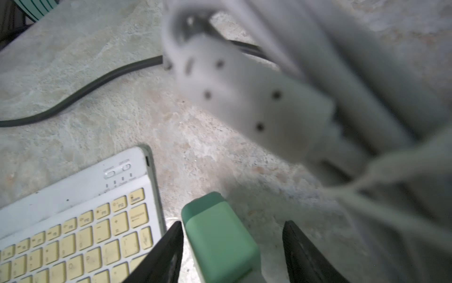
To line the hand up with the white keyboard @ [79, 232], how far left or right, and how far up or down? Answer in a sentence.
Answer:
Lining the jaws up with the white keyboard @ [79, 232] requires a translation of 5.0 inches to the left and 1.4 inches down.
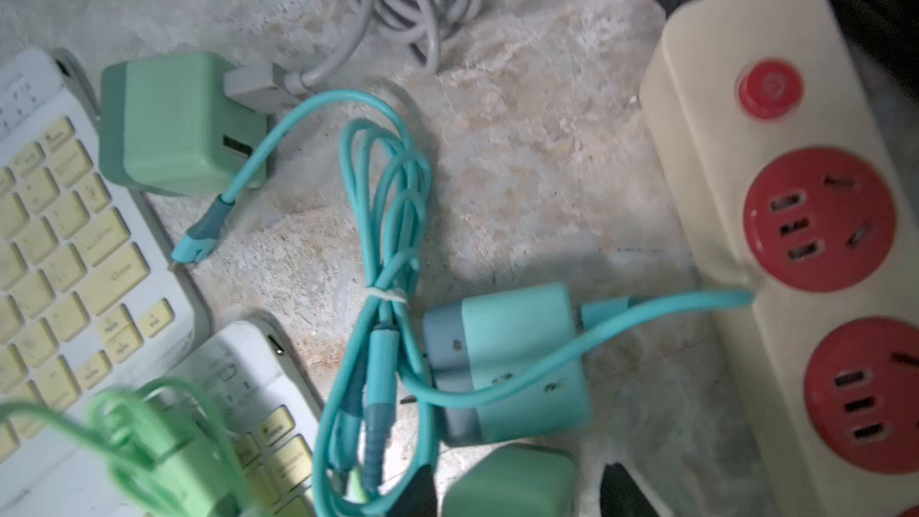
To line the hand up with the green charger block @ [179, 135], how far left or right, and how far up or down? Answer in a sentence.
Answer:
Lining the jaws up with the green charger block @ [179, 135] requires a translation of 4.4 inches to the left and 2.9 inches up.
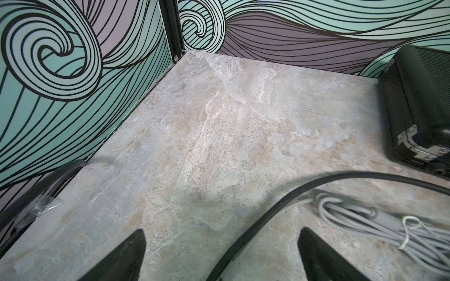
To line the hand up with the black case @ [405, 107], how far left or right, and how far up or down? Answer in a sentence.
Answer:
Lining the jaws up with the black case @ [405, 107] requires a translation of 9.4 inches to the right and 1.4 inches up.
